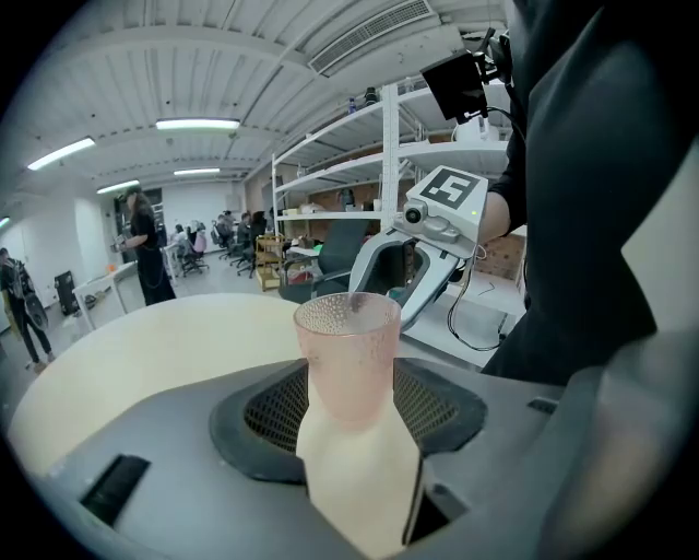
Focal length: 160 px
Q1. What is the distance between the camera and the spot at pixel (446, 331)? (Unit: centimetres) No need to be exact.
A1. 119

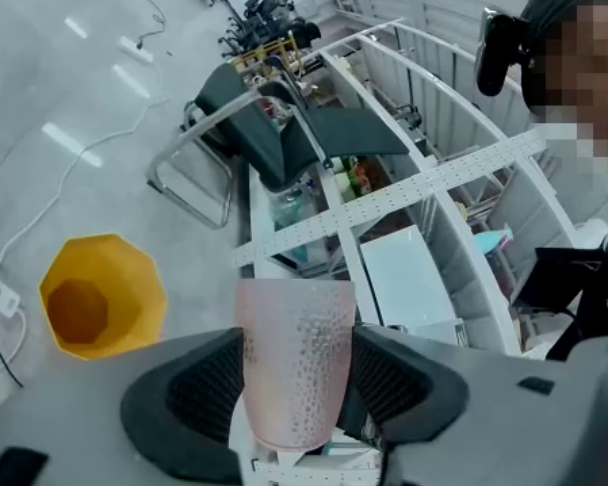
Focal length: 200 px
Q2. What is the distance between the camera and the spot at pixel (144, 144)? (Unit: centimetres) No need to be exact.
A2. 68

